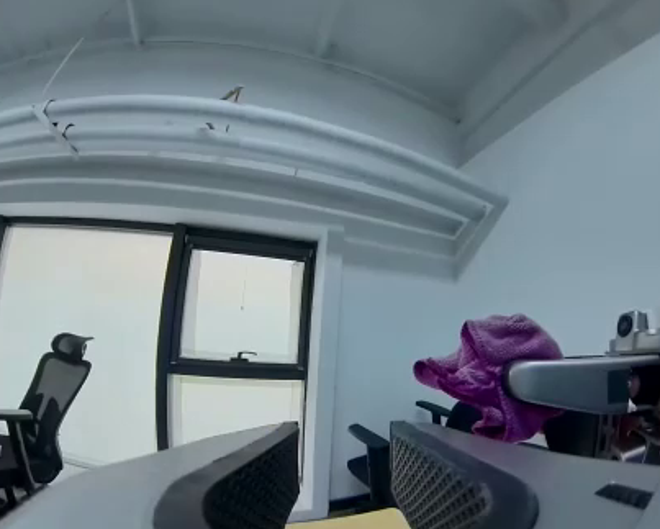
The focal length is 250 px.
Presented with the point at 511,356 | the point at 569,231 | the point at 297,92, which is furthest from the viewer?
the point at 297,92

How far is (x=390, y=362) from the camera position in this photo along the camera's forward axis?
4.674ft

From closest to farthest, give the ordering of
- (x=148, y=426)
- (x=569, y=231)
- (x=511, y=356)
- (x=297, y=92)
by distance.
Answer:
(x=511, y=356) < (x=569, y=231) < (x=148, y=426) < (x=297, y=92)

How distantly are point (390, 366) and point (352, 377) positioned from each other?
260 millimetres

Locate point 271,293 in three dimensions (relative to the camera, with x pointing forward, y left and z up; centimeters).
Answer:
(164.6, 39.9, -19.3)

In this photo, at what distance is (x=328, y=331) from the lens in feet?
4.45

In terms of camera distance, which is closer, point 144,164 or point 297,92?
point 144,164

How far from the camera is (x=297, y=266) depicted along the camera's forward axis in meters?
1.74

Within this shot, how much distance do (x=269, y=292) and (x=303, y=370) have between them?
576 mm

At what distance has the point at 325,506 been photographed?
105.0 cm

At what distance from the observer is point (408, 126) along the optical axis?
185.4 cm

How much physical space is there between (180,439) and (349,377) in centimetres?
120.0

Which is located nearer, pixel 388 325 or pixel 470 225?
pixel 388 325

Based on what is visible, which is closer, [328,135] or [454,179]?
[328,135]

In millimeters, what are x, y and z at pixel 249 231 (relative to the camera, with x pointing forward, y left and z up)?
(1632, 531, 225)

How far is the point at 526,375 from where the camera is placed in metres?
0.11

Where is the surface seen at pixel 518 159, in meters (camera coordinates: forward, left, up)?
(1.343, -1.200, 0.728)

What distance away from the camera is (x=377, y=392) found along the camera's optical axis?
135.0 centimetres

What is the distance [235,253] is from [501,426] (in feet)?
5.47

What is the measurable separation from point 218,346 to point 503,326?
1645mm

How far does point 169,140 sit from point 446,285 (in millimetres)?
1913

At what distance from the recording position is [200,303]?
4.932 feet

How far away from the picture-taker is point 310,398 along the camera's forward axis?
134.0 centimetres
